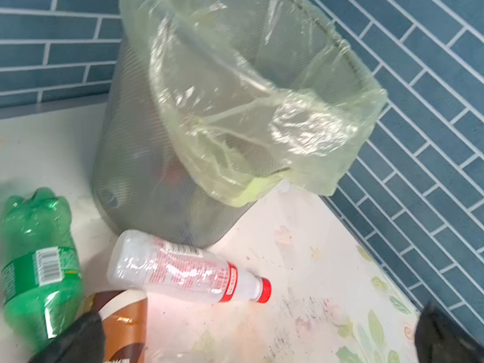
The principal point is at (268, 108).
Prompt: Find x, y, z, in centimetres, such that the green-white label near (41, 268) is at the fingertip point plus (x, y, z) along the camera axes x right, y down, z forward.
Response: (-19.4, 5.8, 19.2)

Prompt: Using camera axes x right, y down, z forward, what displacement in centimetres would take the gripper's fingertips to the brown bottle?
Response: (-12.8, 9.6, 20.3)

